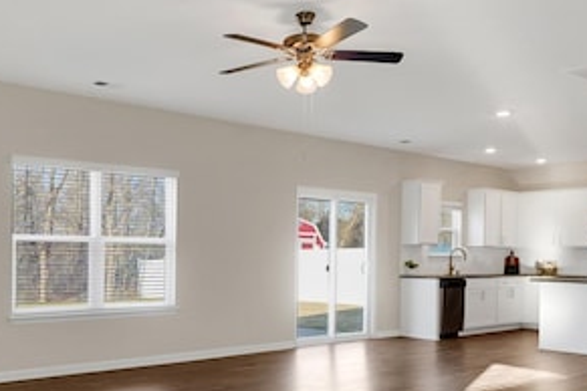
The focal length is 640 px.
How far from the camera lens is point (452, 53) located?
4942mm

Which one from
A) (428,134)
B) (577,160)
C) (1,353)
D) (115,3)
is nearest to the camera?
(115,3)

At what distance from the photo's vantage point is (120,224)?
6281 mm

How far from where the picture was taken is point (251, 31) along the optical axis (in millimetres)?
4366

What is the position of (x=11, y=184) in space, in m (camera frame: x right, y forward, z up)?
(-2.52, 5.52, 0.10)

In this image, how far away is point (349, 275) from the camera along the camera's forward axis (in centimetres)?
875

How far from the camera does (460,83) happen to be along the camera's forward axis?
5.78 metres

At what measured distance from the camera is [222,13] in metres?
4.02

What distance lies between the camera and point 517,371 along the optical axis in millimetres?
6678

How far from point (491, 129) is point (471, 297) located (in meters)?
2.86

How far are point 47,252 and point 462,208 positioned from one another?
6.86 metres

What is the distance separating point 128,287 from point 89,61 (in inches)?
93.9

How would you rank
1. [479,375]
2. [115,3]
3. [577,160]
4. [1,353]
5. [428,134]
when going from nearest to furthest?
[115,3], [1,353], [479,375], [428,134], [577,160]

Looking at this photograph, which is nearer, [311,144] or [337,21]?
[337,21]

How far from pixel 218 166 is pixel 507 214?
5736 mm

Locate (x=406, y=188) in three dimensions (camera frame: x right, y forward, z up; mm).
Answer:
(1573, 9404, 80)

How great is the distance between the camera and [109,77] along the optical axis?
5431mm

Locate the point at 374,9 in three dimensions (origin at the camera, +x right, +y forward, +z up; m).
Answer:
(0.47, 4.01, 1.11)

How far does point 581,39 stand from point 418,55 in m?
1.07

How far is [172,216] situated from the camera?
262 inches

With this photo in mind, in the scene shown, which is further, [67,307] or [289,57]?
[67,307]

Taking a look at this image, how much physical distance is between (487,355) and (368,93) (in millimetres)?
3617

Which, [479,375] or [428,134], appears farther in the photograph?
[428,134]
